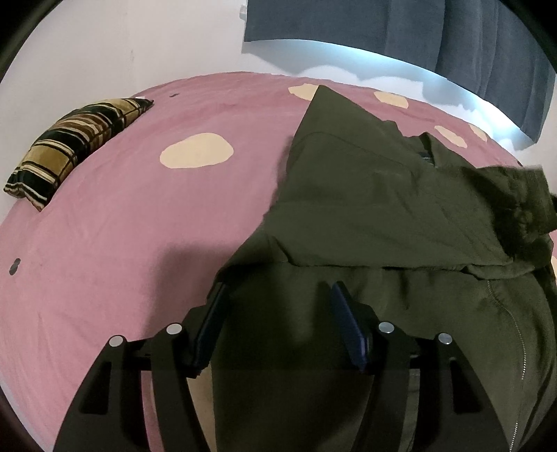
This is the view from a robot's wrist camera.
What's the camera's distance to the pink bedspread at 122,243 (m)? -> I'd estimate 0.156 m.
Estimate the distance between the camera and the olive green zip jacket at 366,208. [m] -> 0.157 m from the camera.
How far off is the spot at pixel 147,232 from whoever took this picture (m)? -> About 0.165 m from the camera.
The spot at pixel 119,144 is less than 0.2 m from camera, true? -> no
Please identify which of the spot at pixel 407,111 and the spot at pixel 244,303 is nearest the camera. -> The spot at pixel 244,303.
